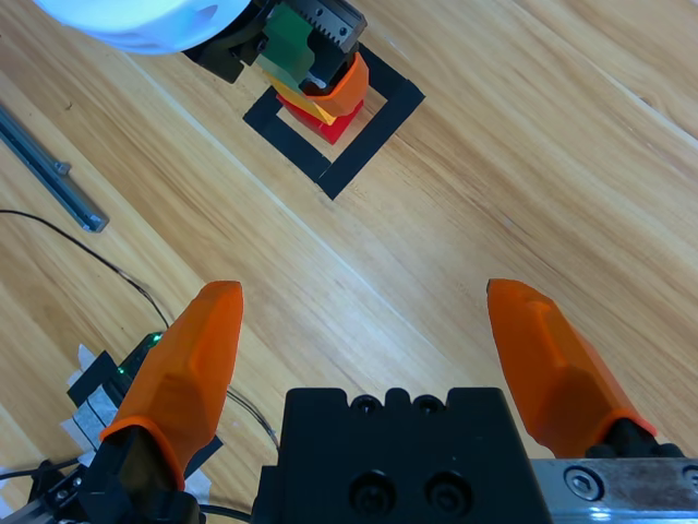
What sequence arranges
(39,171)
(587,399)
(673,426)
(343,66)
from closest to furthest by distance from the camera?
(587,399), (343,66), (673,426), (39,171)

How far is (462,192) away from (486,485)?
0.873 ft

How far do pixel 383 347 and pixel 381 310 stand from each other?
28mm

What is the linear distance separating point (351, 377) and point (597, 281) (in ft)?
0.610

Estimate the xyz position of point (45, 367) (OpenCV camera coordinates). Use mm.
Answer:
(-273, 87, 381)

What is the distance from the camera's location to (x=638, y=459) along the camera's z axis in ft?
0.246

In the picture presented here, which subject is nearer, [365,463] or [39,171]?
[365,463]

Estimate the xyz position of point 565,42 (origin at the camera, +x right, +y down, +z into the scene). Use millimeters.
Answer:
(150, -159, 293)

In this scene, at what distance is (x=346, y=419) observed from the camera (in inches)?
2.99

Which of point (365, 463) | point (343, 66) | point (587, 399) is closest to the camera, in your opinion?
point (365, 463)

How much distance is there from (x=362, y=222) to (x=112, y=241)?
0.718ft

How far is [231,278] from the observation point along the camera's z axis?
344 millimetres

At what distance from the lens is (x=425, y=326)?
0.313 meters

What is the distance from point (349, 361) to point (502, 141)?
195 millimetres

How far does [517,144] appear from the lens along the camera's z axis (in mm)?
300

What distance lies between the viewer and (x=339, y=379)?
326 millimetres

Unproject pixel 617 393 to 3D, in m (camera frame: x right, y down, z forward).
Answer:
(0.058, 0.026, 0.091)

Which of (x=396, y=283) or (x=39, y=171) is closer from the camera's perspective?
(x=396, y=283)

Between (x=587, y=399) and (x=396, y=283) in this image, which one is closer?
(x=587, y=399)

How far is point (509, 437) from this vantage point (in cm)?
7.2

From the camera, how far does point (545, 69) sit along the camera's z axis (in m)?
0.296

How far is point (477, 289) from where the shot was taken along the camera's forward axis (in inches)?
12.04

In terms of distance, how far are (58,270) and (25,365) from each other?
93 mm
